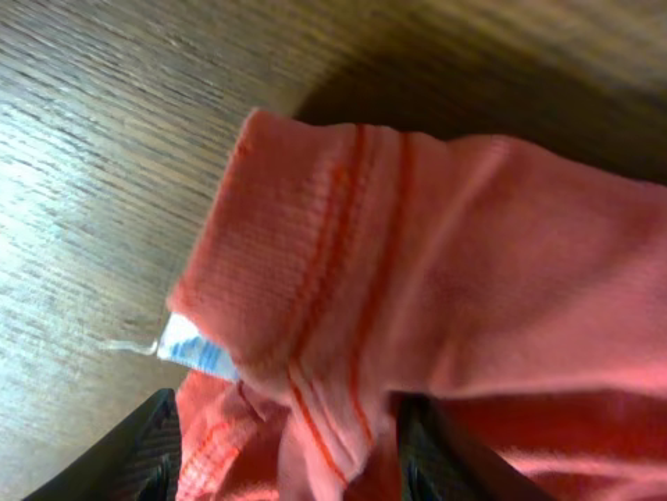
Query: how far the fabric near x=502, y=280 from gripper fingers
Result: roughly 50 mm
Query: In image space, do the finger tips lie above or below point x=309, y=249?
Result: below
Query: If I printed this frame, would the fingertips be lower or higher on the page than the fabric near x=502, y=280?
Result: lower
